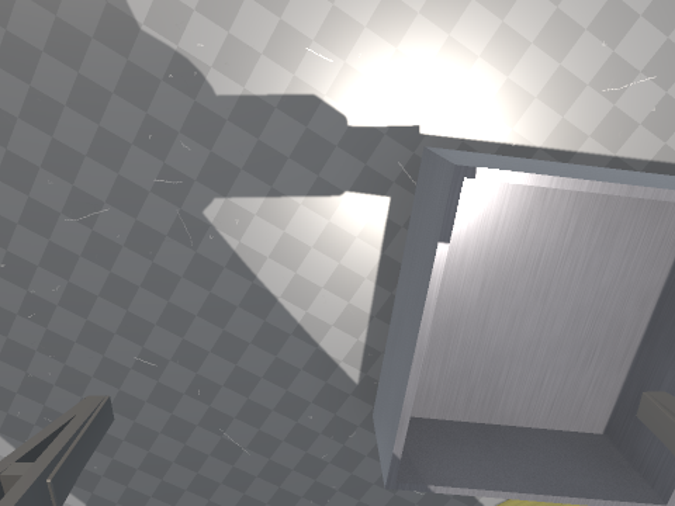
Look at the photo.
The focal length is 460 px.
* **pixel x=616, y=345 camera range:** 23.6 centimeters
* **lens-to-tray at x=563, y=326 distance:** 23.1 centimeters
* **lens-to-pixel x=632, y=120 distance:** 20.1 centimeters
* **true distance the tray at x=563, y=326 to pixel x=307, y=205:** 14.0 centimeters
* **pixel x=454, y=498 vs pixel x=104, y=222 closest:** pixel x=104, y=222
